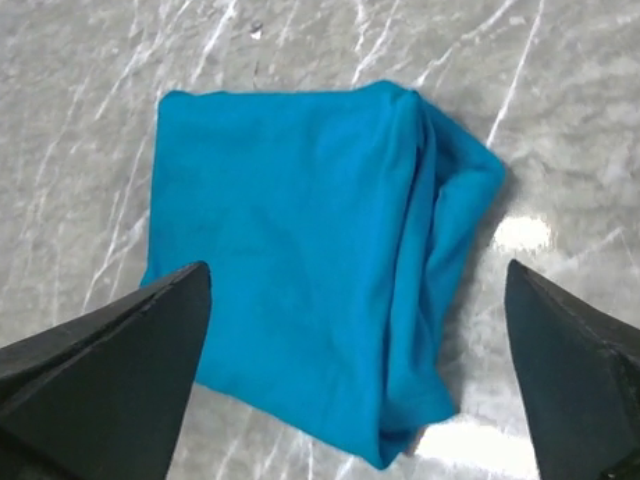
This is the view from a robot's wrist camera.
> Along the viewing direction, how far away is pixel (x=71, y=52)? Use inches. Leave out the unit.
22.2
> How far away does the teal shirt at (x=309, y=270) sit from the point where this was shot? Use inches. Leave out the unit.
13.1
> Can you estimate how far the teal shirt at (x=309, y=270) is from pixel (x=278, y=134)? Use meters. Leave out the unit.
0.095
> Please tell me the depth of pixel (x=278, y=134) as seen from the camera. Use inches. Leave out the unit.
14.3
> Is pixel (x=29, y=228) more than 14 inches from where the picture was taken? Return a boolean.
True
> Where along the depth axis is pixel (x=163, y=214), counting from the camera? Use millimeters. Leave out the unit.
414
